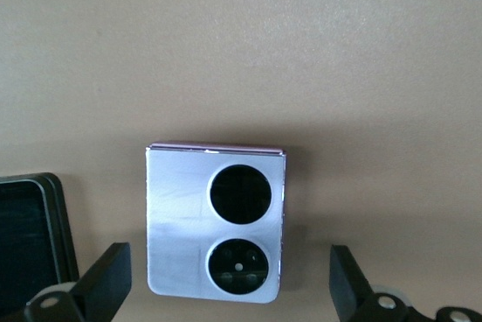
<question>In a horizontally flipped copy of this photo, which side would the small black phone near (x=18, y=229) be on compared with the lilac phone near (x=215, y=221), right or left?</question>
<answer>right</answer>
<question>If the small black phone near (x=18, y=229) tows the lilac phone near (x=215, y=221) behind it, which way is the pair heading in the image, right or left?</question>
<answer>left</answer>
